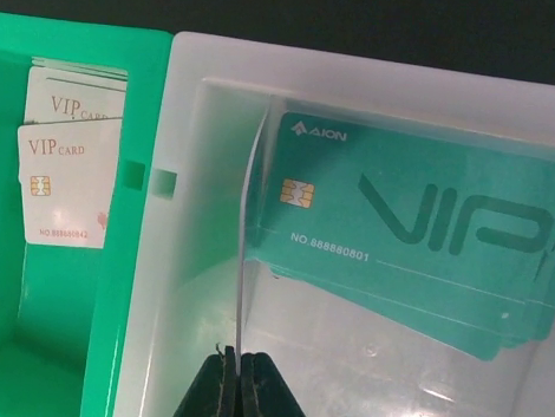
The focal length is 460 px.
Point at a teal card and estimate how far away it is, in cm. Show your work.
Pixel: (451, 238)
Endpoints: (382, 313), (442, 141)
Apparent size = √((442 - 382)² + (313 - 141)²) = 182 px
Real size ≈ 5.8 cm
Depth = focal length · real size / apparent size = 460 · 5.8 / 182 = 14.7 cm
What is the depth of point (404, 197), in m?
0.15
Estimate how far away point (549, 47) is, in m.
0.14
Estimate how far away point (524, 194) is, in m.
0.13
